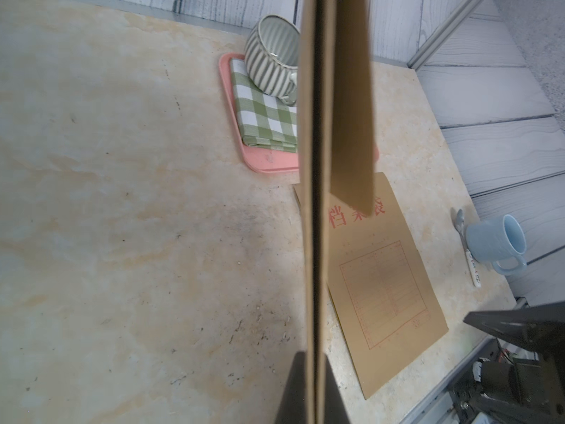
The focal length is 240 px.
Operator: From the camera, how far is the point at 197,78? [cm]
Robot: The point at 197,78 sits about 40.6cm away.
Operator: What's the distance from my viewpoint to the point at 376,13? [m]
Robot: 0.569m.
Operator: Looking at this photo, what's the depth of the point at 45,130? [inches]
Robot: 12.0in, roughly.
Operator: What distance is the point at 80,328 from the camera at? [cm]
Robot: Approximately 25.5cm.
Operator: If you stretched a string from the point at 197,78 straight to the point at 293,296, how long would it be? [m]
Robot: roughly 0.357m
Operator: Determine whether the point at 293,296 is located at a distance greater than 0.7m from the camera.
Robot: No.
